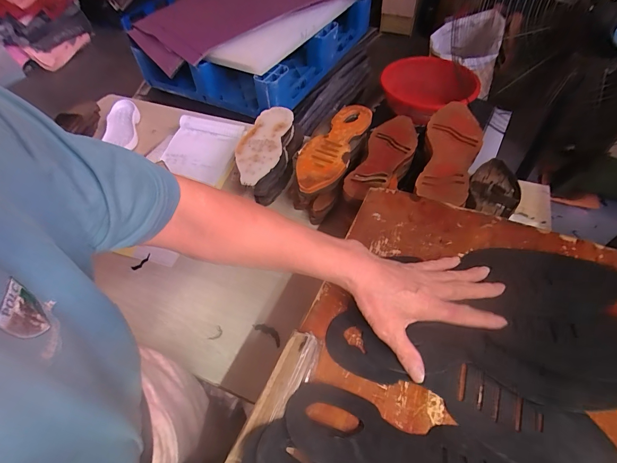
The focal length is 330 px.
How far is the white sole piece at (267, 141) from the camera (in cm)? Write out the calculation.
Edge pixels: (286, 107), (241, 184)
Actual size: about 20.8 cm
Size in the image = sqrt((286 - 241)^2 + (184 - 107)^2) = 89 px
Depth = focal length * actual size / size in the image = 330 * 20.8 / 89 = 77.1 cm
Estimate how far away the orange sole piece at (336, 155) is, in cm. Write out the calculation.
Edge pixels: (370, 109), (299, 191)
Actual size: about 23.4 cm
Size in the image = sqrt((370 - 299)^2 + (191 - 109)^2) = 108 px
Depth = focal length * actual size / size in the image = 330 * 23.4 / 108 = 71.5 cm
